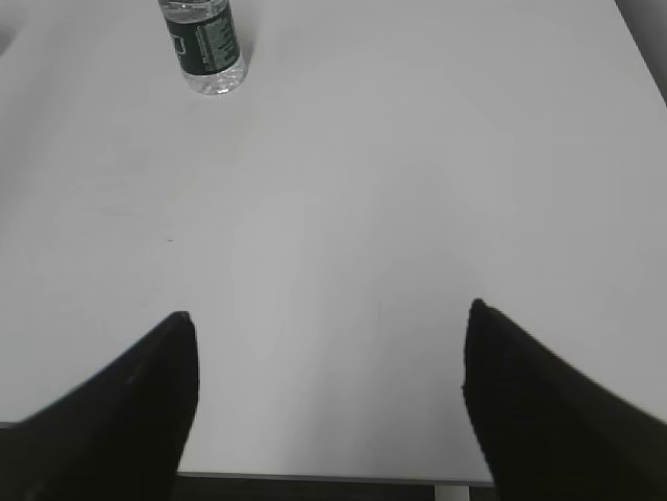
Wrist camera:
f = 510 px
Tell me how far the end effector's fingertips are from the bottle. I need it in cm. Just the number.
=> 39.2
